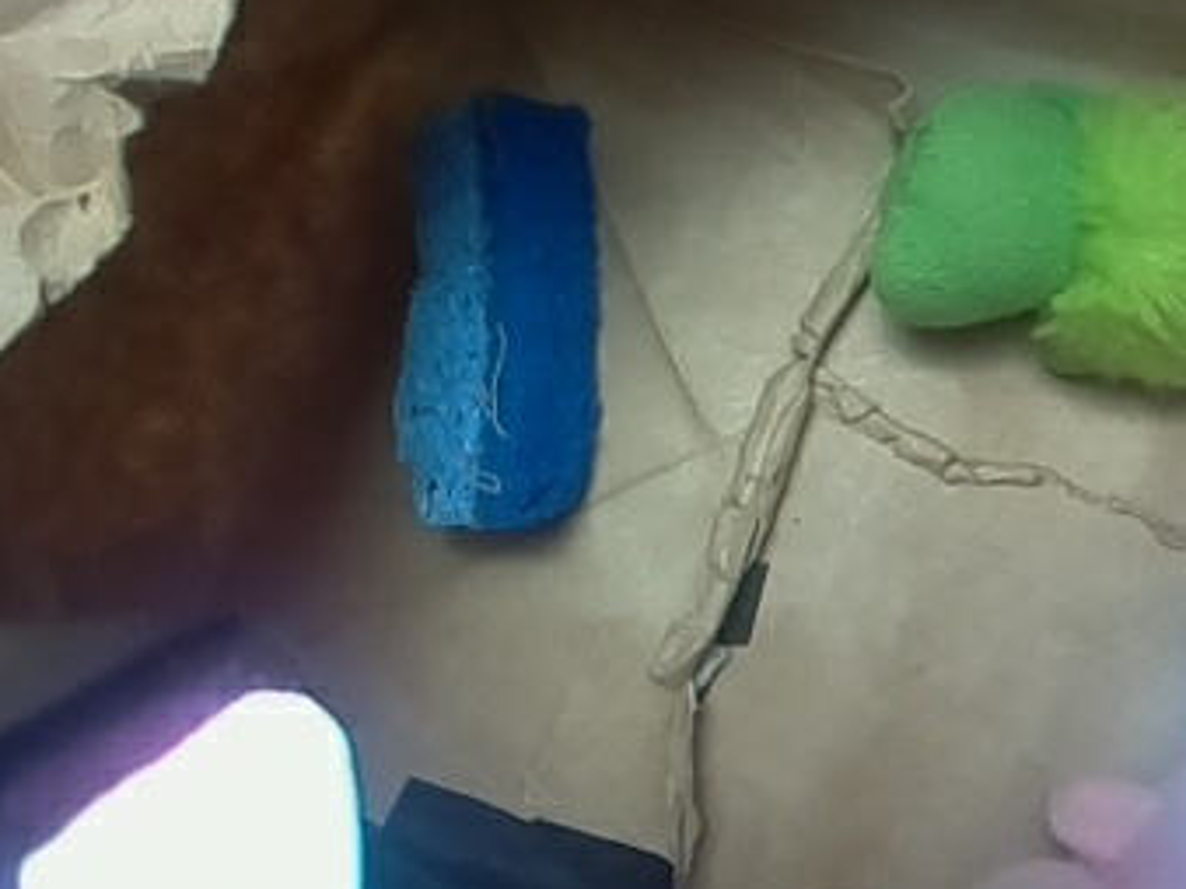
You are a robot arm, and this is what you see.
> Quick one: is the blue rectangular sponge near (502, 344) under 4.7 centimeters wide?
yes
